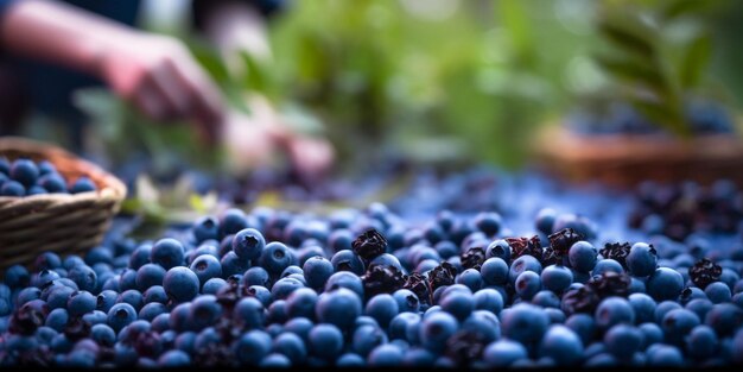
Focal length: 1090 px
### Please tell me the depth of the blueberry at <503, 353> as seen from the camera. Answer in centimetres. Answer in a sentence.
It's about 35.0 cm away.

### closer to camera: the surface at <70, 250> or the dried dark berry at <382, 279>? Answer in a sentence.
It looks like the dried dark berry at <382, 279> is nearer.

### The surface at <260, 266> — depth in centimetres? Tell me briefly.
Depth: 39.5 cm.

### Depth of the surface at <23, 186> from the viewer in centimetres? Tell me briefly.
About 43.4 cm.

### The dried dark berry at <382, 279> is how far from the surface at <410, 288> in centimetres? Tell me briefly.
Best guess: 1.3 cm.

